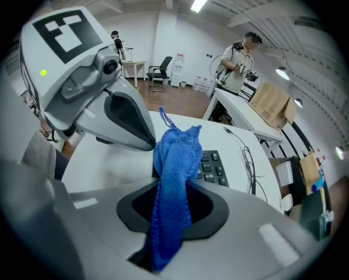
Query: From where this photo was taken, how far away is the blue cloth at (x=175, y=158) (meters)? Return JSON.
Result: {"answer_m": 0.088}
Query: At what distance from the camera does the keyboard at (x=213, y=165) appear (meters)? Return JSON.
Result: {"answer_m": 0.136}
Query: Which object has the greater depth, the point at (x=192, y=112) or the point at (x=182, y=92)? Return JSON.
Result: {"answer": "point at (x=182, y=92)"}
Query: distance from camera to the point at (x=183, y=140) (meters)? Return JSON.
Result: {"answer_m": 0.099}
